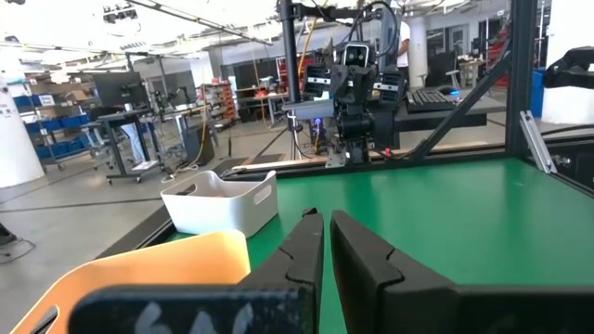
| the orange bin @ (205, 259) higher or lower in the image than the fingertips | lower |
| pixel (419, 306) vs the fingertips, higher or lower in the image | lower |
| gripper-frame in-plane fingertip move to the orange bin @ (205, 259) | left: 13.2 cm; down: 18.5 cm |
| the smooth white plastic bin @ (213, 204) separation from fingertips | 41.8 cm |
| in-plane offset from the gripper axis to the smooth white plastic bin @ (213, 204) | left: 15.3 cm; down: 16.9 cm |
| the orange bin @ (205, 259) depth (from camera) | 38.7 cm |
